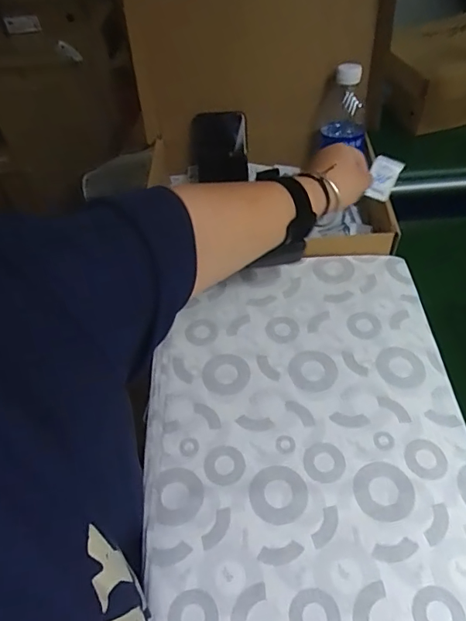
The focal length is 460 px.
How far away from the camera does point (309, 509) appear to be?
14.98 inches

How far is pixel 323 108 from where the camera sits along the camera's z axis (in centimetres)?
66.8

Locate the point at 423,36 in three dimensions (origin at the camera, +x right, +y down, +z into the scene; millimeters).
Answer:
(378, -543, 915)

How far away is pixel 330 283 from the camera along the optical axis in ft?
1.757

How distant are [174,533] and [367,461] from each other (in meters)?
0.174

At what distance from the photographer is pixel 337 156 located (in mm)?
463

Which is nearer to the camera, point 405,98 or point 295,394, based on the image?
point 295,394

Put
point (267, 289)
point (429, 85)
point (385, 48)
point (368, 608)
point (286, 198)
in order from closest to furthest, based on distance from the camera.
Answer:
1. point (368, 608)
2. point (286, 198)
3. point (267, 289)
4. point (385, 48)
5. point (429, 85)

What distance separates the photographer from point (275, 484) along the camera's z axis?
1.294 ft

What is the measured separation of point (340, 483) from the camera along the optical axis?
0.394 metres

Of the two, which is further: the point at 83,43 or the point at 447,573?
the point at 83,43

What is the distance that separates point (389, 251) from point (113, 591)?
1.523ft

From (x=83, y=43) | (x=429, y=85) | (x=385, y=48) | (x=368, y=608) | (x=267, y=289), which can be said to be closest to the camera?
(x=368, y=608)

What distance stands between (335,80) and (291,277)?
28.8cm

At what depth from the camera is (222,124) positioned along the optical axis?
65.5cm

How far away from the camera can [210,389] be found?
455mm

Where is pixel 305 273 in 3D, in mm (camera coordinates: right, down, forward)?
(86, -43, 546)

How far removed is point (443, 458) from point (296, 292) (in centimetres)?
22.5

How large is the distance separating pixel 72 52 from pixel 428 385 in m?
1.073

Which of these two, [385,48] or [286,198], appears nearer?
[286,198]

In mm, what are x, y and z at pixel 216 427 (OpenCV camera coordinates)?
(-16, 109, 431)

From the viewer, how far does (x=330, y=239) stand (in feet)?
1.791

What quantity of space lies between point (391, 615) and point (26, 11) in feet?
4.188
